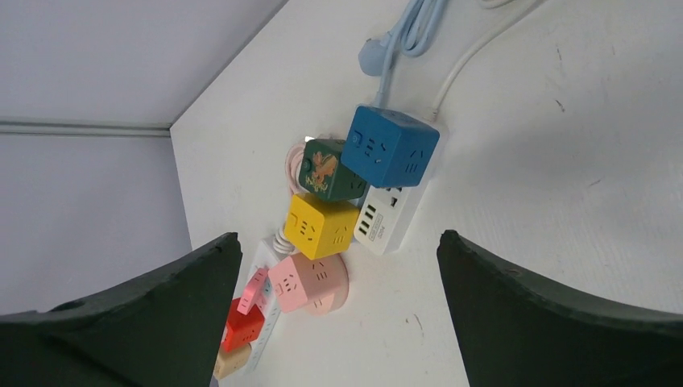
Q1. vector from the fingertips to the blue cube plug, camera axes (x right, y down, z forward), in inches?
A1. (1.8, -2.6, 5.7)

